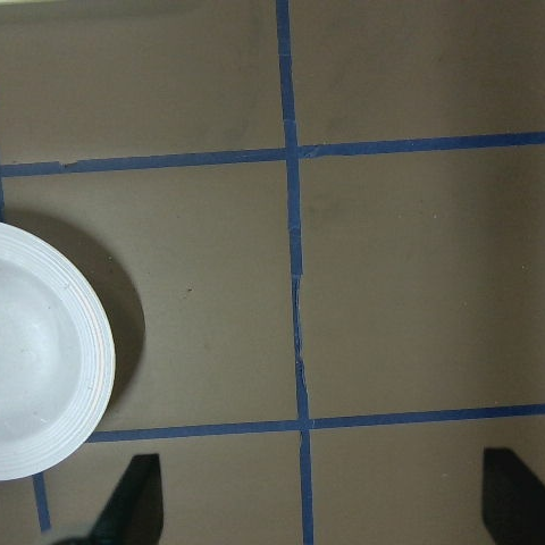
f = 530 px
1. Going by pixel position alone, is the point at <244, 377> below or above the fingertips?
Above.
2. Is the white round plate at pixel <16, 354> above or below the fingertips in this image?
Above.
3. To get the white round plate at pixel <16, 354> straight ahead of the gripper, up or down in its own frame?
Down.
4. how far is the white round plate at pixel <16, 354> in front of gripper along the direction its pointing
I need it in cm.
29.0 centimeters.
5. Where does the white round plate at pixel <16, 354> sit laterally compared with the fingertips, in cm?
23.9 centimeters left.
